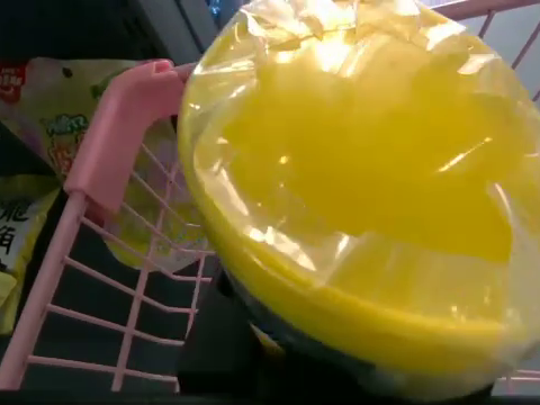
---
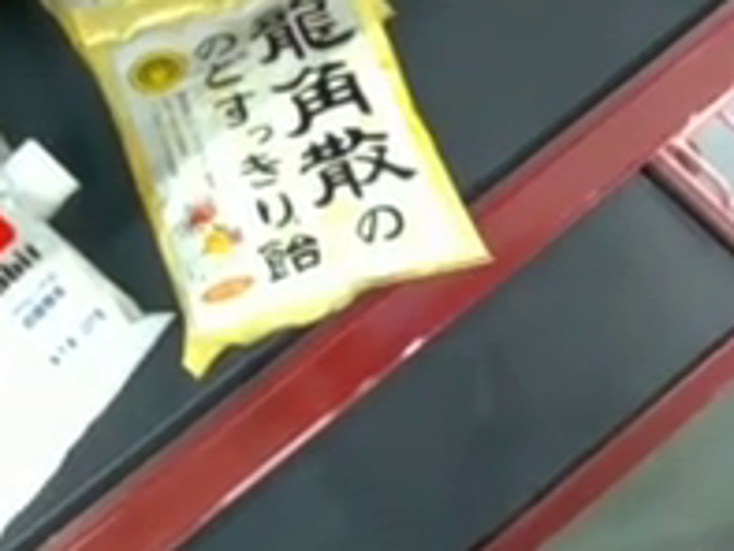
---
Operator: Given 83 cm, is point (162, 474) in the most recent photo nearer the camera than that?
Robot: Yes
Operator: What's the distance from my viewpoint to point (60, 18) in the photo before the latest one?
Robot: I'd say 27.7 cm.
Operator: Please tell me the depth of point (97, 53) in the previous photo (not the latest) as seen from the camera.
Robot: It's about 29.9 cm away.
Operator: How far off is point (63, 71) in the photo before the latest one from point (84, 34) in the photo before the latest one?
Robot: That's roughly 3.3 cm.
